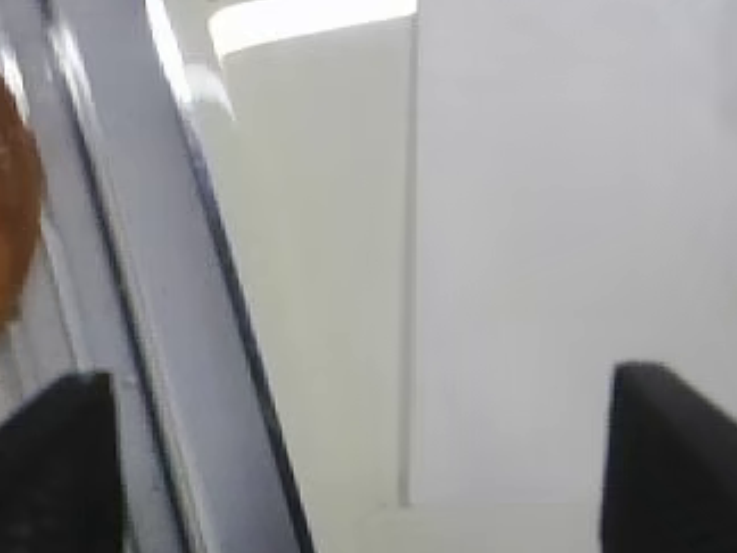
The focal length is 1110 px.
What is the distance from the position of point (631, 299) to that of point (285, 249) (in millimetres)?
73

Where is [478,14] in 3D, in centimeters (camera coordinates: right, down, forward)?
(2.3, -5.4, 22.9)

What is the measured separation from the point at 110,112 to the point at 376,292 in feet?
0.213

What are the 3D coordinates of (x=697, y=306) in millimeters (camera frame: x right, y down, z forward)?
(69, 6, 235)

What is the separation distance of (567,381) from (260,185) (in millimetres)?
75

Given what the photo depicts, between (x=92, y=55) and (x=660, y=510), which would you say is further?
(x=92, y=55)

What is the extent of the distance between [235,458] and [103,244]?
0.166 feet

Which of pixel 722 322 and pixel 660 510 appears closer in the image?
pixel 660 510

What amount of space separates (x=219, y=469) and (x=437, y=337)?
52mm

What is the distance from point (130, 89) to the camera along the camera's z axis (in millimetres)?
222

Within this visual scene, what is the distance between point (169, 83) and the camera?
0.209 meters

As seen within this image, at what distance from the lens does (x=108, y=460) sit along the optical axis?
0.115m

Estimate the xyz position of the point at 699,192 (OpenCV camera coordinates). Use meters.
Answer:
(0.069, -0.018, 0.235)

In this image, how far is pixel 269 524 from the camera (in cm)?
22.7

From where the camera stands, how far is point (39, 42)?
220 millimetres

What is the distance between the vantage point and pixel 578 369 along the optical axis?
233mm

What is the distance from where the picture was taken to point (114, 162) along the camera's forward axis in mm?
223

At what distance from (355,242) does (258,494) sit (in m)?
0.055

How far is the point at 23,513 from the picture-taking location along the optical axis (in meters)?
0.091

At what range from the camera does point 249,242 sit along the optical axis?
0.734 feet
